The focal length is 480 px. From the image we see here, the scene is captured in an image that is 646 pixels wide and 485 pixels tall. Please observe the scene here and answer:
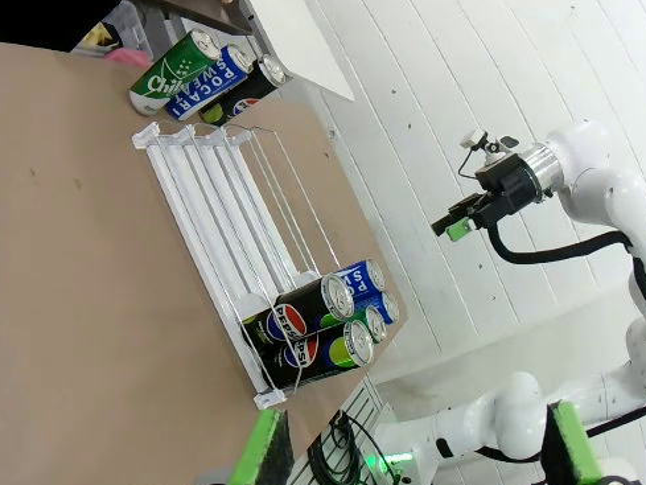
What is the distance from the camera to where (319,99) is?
7.276 ft

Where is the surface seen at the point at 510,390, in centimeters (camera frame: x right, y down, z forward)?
(39.6, 31.1, 92.7)

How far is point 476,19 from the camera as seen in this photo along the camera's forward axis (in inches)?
74.50

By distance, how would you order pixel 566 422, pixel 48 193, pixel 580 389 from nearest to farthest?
pixel 566 422
pixel 48 193
pixel 580 389

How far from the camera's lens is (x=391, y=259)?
7.115ft

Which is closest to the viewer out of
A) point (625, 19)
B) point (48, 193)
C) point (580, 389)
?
point (48, 193)

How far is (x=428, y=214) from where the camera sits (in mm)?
2078

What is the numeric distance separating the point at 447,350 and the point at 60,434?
1.97 m

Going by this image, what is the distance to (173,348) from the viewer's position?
0.49 meters

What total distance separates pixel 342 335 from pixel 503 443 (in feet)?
1.86

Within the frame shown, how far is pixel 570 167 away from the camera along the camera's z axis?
2.282ft

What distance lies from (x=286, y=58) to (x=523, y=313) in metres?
1.46

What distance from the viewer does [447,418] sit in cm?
99.1

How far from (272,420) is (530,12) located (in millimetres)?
2179

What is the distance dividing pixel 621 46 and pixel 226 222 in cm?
191.2

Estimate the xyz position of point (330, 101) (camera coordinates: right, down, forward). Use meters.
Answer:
(0.033, -0.667, 2.197)

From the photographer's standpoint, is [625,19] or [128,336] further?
[625,19]

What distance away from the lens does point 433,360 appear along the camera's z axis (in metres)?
2.14

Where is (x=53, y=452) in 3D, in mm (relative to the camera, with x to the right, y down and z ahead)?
(-222, 167, 321)

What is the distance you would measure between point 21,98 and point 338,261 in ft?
2.16

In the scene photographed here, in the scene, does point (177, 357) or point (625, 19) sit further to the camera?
point (625, 19)

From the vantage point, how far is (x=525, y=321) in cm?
195.8

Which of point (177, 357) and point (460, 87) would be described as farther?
point (460, 87)
